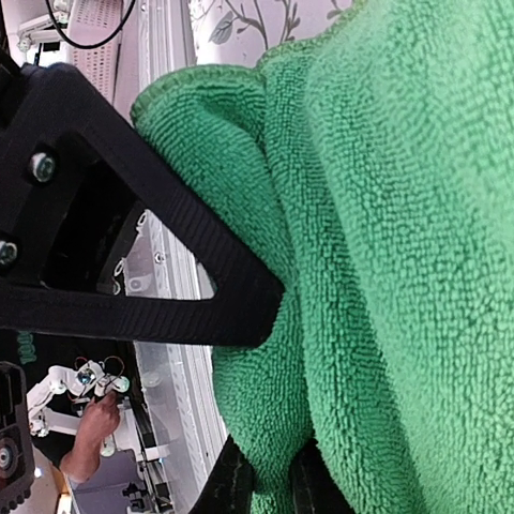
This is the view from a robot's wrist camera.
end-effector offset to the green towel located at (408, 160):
right 2 centimetres, up 8 centimetres, back 1 centimetre
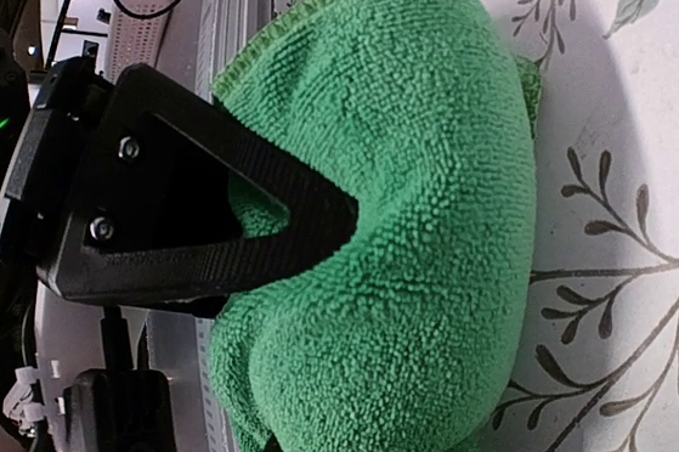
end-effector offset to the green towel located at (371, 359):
right 0 centimetres, up 4 centimetres, back 1 centimetre
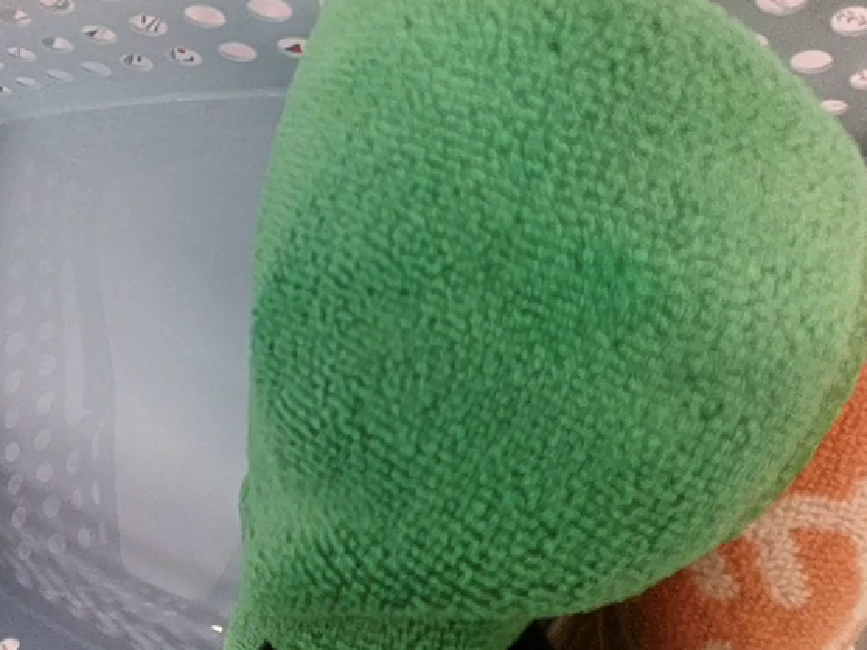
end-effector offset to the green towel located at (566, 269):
right 2 centimetres, up 7 centimetres, back 1 centimetre
